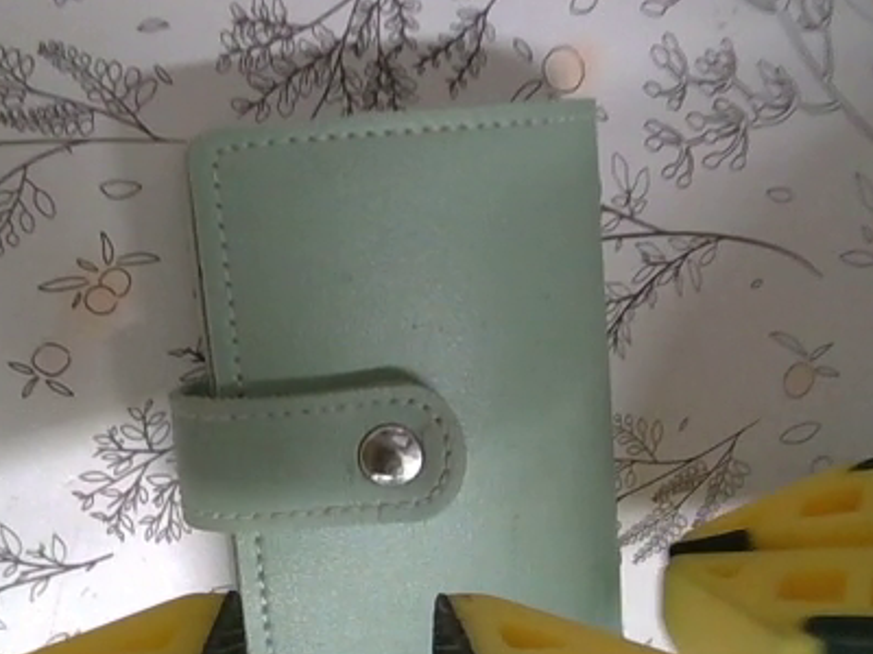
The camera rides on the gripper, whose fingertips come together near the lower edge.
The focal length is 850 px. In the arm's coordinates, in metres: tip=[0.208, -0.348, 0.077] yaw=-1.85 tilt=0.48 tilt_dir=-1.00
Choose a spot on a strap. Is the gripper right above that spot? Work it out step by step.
Strap: at (269, 461)
Going straight down, the gripper lands at: (251, 517)
Offset right in the image ≈ 0.003 m
Offset up in the image ≈ 0.009 m
Image right, in the arm's axes = (cos(yaw), sin(yaw)) = (cos(-1.85), sin(-1.85)) = (-0.276, -0.961)
Image up, in the arm's axes = (-sin(yaw), cos(yaw)) = (0.961, -0.276)
Move = offset right × image right + offset up × image up = 0.003 × (-0.276, -0.961) + 0.009 × (0.961, -0.276) = (0.008, -0.005) m
Goal = tip + move = (0.208, -0.348) + (0.008, -0.005) = (0.216, -0.353) m
Length of the move = √(0.008² + (-0.005)²) = 0.009 m
Lined up (within 0.02 m)? 0.009 < 0.02, so yes
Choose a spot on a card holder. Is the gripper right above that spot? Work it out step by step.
Card holder: at (396, 428)
Going straight down, the gripper lands at: (251, 517)
Offset right in the image ≈ 0.021 m
Offset up in the image ≈ 0.014 m
Image right, in the arm's axes = (cos(yaw), sin(yaw)) = (cos(-1.85), sin(-1.85)) = (-0.276, -0.961)
Image up, in the arm's axes = (-sin(yaw), cos(yaw)) = (0.961, -0.276)
Move = offset right × image right + offset up × image up = 0.021 × (-0.276, -0.961) + 0.014 × (0.961, -0.276) = (0.008, -0.024) m
Goal = tip + move = (0.208, -0.348) + (0.008, -0.024) = (0.216, -0.372) m
Length of the move = √(0.008² + (-0.024)²) = 0.025 m
Lined up (within 0.02 m)? 0.025 ≥ 0.02, so no
